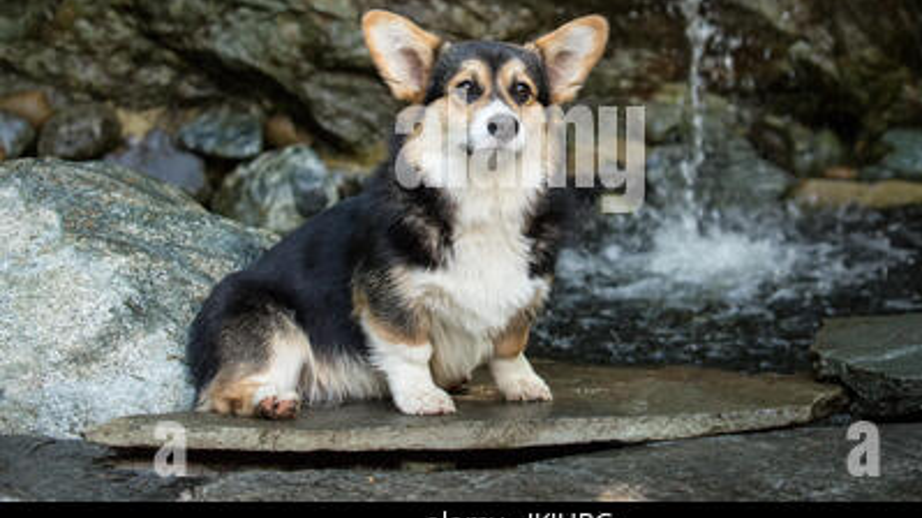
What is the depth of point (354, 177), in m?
7.359
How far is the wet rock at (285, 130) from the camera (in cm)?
755.1
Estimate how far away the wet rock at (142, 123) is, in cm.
742.6
